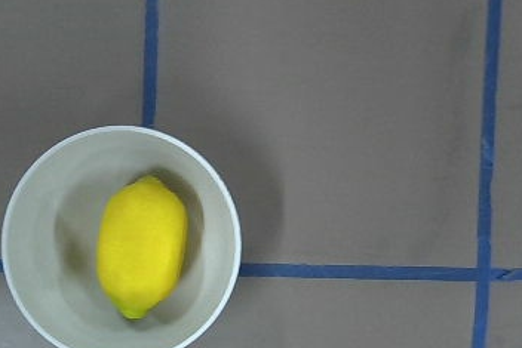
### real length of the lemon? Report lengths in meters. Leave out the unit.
0.097

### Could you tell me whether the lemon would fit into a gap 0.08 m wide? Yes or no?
yes

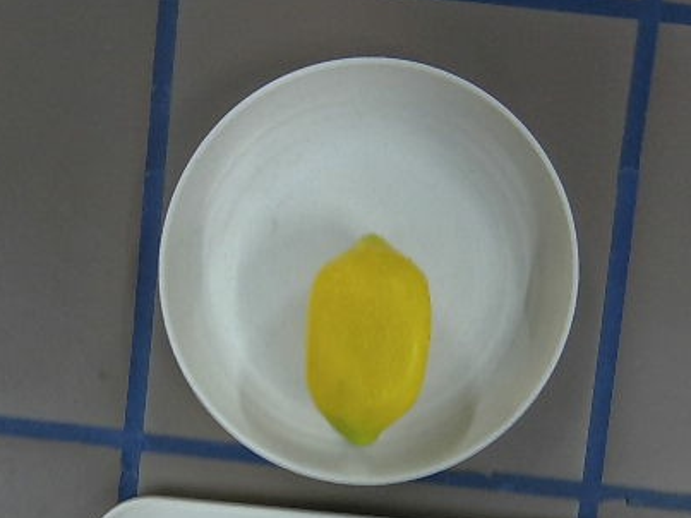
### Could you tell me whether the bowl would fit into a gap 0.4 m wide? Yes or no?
yes

